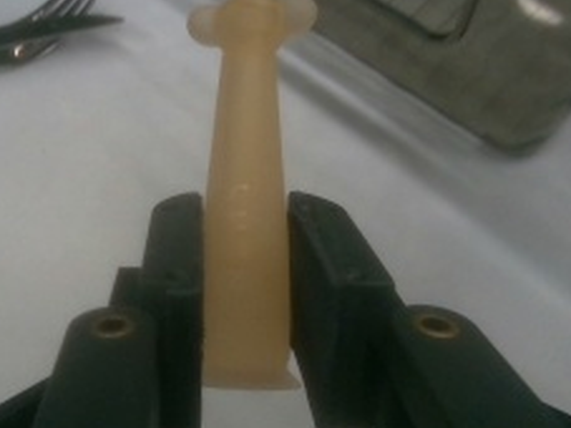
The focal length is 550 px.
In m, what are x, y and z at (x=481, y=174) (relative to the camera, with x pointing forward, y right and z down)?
(0.182, 0.060, -0.012)

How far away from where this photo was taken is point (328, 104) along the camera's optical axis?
192 mm

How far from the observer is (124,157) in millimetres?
185

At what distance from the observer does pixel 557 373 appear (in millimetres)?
160

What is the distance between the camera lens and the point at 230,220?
0.272 feet

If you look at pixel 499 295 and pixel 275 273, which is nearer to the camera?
pixel 275 273

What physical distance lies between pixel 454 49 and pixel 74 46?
0.138 m

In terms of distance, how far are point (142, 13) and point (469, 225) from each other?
14.2cm

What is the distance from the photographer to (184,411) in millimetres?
69

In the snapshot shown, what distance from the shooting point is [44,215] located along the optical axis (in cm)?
17.7

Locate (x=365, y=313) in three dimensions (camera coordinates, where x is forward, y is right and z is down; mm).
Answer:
(69, 9, 12)

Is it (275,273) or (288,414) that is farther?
(288,414)

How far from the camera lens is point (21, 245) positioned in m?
0.173

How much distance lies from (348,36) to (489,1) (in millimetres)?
57

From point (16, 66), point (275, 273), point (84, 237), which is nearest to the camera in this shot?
point (275, 273)

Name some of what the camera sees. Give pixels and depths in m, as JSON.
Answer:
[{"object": "spoon", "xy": [242, 210], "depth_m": 0.084}]

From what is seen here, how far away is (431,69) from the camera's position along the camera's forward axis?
17.3 cm

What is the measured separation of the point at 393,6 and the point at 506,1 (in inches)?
1.40
